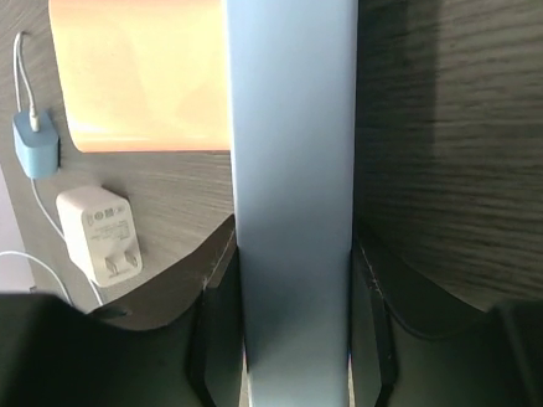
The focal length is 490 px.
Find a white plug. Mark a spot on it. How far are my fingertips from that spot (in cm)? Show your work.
Where the fingertips would meet: pixel (298, 228), depth: about 14.9 cm
White plug: pixel (98, 226), depth: about 29.8 cm
Forward = object depth - fingertip depth = 29.8 - 14.9 = 14.9 cm
Right of the fingertips: about -12.7 cm
Down from the fingertips: about 1.7 cm
Straight-line distance = sqrt(forward^2 + right^2 + down^2) = sqrt(14.9^2 + (-12.7)^2 + 1.7^2) = 19.7 cm
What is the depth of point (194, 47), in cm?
12.3
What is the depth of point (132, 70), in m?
0.127
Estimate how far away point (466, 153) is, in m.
0.117
